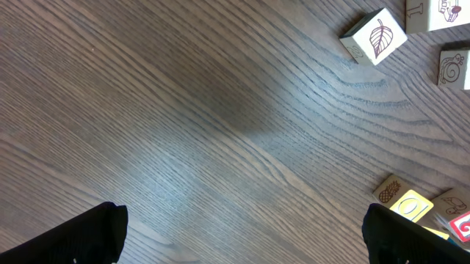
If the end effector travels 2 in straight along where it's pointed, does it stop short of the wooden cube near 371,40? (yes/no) Yes
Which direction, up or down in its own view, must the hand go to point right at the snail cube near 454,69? up
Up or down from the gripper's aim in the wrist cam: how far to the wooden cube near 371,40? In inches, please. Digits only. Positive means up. 2.2
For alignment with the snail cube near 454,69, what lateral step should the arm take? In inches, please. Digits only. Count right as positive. 7.0
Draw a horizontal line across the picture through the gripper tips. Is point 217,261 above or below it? Below
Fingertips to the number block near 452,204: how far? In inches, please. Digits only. 9.9
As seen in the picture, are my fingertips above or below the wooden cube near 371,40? Below
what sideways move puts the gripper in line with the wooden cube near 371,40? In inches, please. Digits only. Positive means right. 4.0
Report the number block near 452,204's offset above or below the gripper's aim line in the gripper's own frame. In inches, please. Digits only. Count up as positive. -3.6
